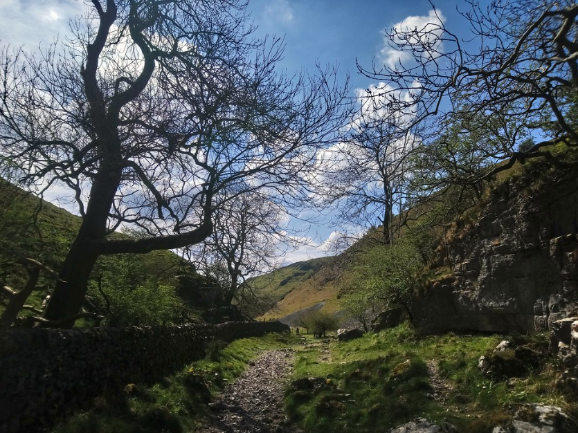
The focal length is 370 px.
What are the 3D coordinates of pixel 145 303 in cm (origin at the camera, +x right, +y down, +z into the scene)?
(-497, 304, 1288)

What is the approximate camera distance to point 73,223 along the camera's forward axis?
25702mm

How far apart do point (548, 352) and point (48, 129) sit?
1001 cm

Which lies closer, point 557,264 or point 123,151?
point 123,151

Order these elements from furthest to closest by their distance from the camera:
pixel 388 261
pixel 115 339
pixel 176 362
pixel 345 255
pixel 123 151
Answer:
pixel 345 255 → pixel 388 261 → pixel 176 362 → pixel 115 339 → pixel 123 151

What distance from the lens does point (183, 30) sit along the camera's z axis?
8.14 m

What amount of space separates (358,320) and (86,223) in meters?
22.7

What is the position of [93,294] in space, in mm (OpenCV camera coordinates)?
(-6933, 2768, 13186)

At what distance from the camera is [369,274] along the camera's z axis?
62.2 ft

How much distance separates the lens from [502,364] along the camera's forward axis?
7062 mm

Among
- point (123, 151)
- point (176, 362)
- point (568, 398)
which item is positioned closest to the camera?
point (568, 398)

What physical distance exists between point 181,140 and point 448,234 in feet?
39.3

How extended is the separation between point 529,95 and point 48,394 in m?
9.48

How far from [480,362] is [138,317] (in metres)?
10.3

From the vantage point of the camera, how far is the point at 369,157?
736cm

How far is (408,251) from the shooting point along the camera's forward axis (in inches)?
681

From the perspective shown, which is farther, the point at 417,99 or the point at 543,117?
the point at 543,117

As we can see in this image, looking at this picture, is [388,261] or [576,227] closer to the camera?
[576,227]

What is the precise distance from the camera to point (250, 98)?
6951 mm

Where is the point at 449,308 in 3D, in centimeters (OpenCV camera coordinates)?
(599, 342, 1380)

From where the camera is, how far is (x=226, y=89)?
690cm

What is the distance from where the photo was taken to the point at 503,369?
6.99 meters

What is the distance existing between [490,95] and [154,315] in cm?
1197
